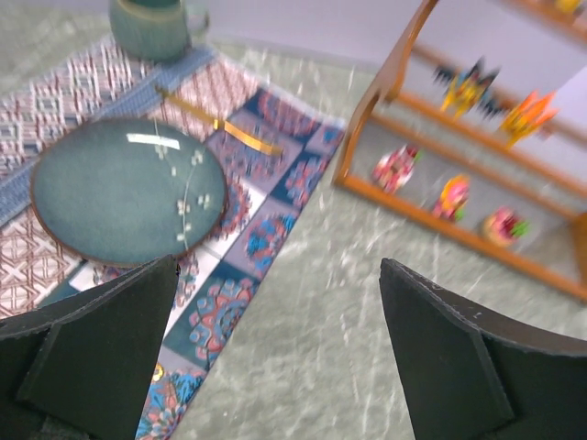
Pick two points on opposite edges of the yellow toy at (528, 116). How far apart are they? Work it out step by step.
Real size ≈ 3.7 cm
Edge pixels: (519, 105), (538, 128)
Size in pixels = sqrt((538 - 519)^2 + (128 - 105)^2) = 30 px
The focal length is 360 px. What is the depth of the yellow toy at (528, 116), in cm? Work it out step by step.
Depth = focal length * real size / size in pixels = 360 * 3.7 / 30 = 44.4 cm
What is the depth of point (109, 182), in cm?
42.9
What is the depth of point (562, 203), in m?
0.72
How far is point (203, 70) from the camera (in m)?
0.58
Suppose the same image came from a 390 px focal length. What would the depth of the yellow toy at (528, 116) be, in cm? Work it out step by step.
Depth = focal length * real size / size in pixels = 390 * 3.7 / 30 = 48.1 cm
